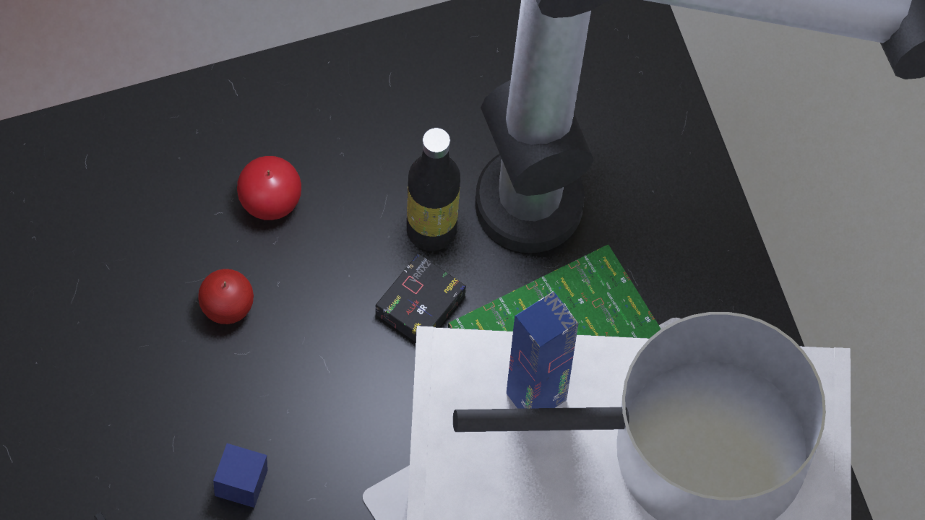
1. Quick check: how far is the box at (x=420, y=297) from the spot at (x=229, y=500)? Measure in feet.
1.1 feet.
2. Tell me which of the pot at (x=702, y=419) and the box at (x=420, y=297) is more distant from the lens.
The box.
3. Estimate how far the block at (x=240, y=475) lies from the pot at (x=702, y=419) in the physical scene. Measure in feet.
2.1 feet.
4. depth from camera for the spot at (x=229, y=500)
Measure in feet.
13.1 feet.
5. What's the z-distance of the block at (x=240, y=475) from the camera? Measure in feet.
13.0 feet.
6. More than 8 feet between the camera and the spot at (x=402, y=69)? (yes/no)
Yes.
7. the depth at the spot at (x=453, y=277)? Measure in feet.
13.4 feet.
